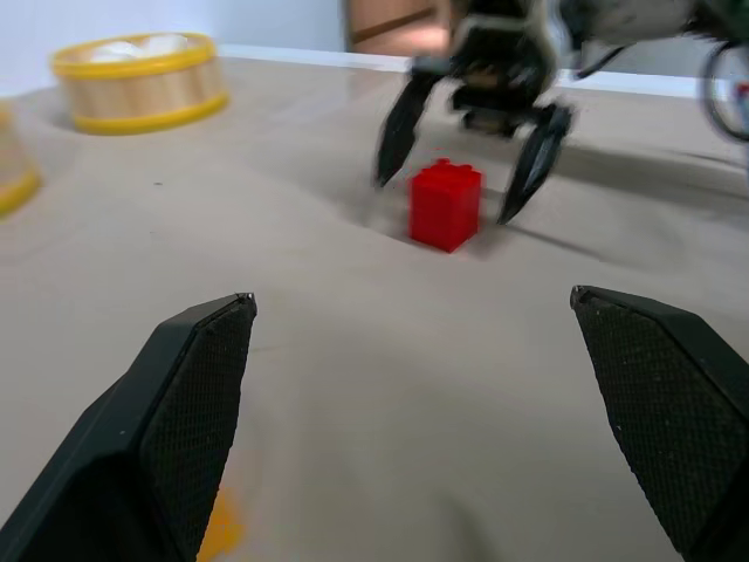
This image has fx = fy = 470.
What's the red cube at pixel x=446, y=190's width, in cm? 3.8 centimeters.
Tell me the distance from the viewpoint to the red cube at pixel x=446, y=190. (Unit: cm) 23.5 centimeters.
